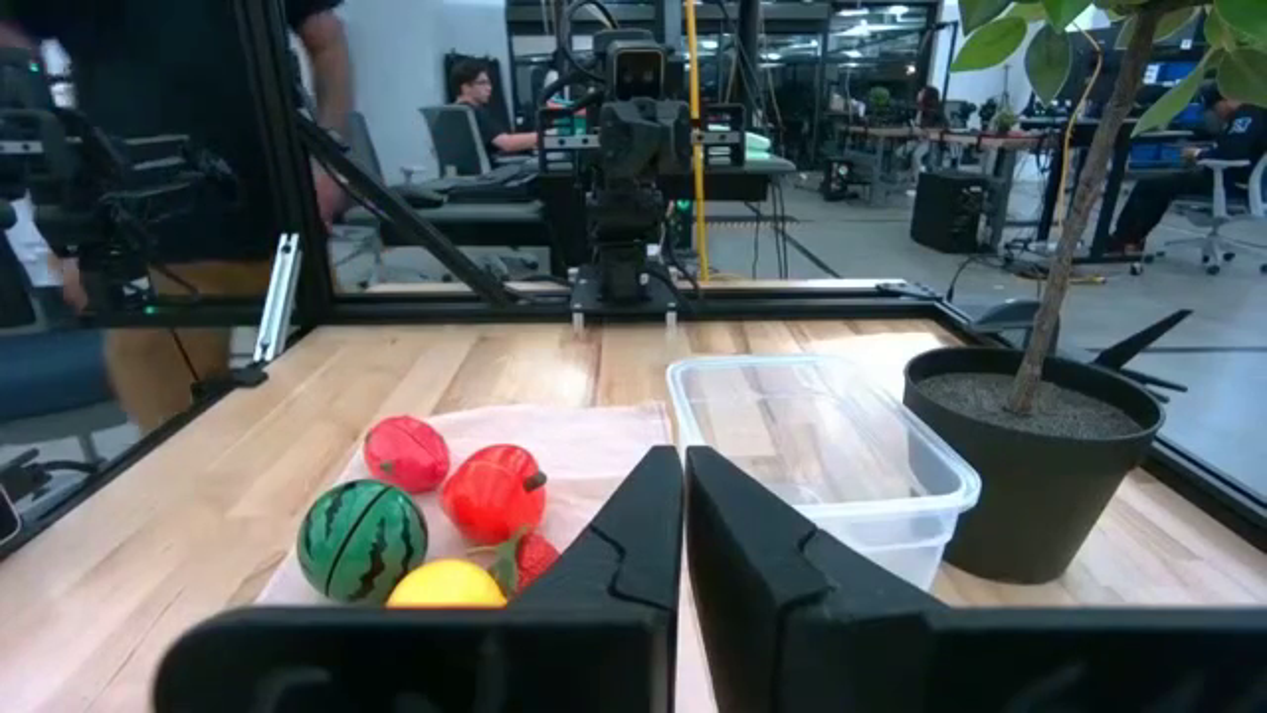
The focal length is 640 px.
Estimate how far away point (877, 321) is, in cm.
75.3
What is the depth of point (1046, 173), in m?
4.75
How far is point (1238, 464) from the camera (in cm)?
219.4
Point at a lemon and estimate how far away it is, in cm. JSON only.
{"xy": [450, 583], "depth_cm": 28.5}
